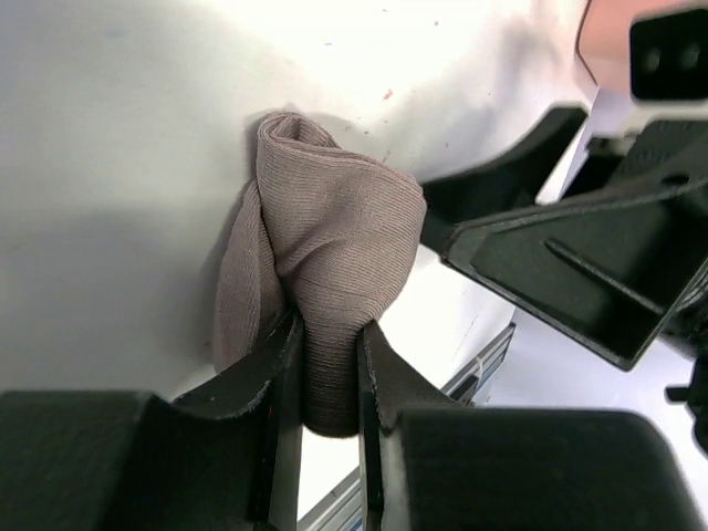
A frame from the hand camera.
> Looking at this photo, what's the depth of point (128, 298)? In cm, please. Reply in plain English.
Point (128, 298) has a depth from the camera of 11 cm.
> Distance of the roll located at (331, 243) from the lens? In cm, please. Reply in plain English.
The roll located at (331, 243) appears at a camera distance of 13 cm.
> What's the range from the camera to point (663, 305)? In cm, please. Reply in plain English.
Looking through the camera, point (663, 305) is about 15 cm away.
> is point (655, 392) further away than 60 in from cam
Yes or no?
no
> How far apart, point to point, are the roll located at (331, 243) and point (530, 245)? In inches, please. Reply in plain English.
The direct distance between the roll located at (331, 243) and point (530, 245) works out to 3 in.
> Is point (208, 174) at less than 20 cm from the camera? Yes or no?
yes
